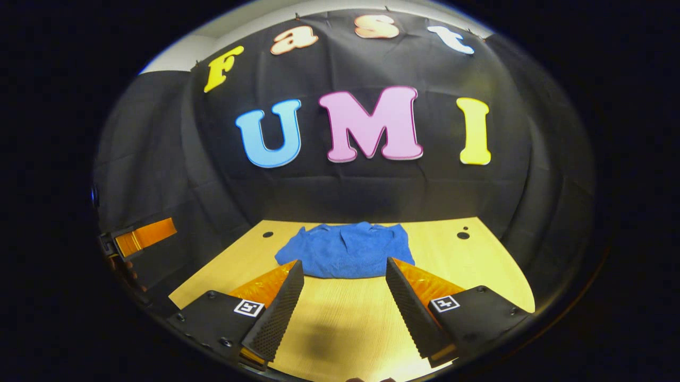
Question: Work out whether the point at (251, 118) or the point at (380, 94) is the more distant one.
Answer: The point at (251, 118).

Question: How far does the camera sit from the point at (384, 199)? Round it.
Answer: 70 centimetres.

Question: If I drew a straight line from the point at (475, 164) to the folded blue garment at (344, 257), how long would it be? Round it.
Answer: 69 centimetres.

Question: Check: the folded blue garment at (344, 257) nearer than 40 centimetres to camera?
Answer: No.

Question: what depth is the point at (475, 164) at
Round it.
Answer: 55 centimetres.

Question: In this photo, does the point at (378, 120) lie less than 37 centimetres from the point the shot was taken from?
Answer: No.

Question: For this image, determine the depth of the point at (207, 209). Round it.
Answer: 72 centimetres.

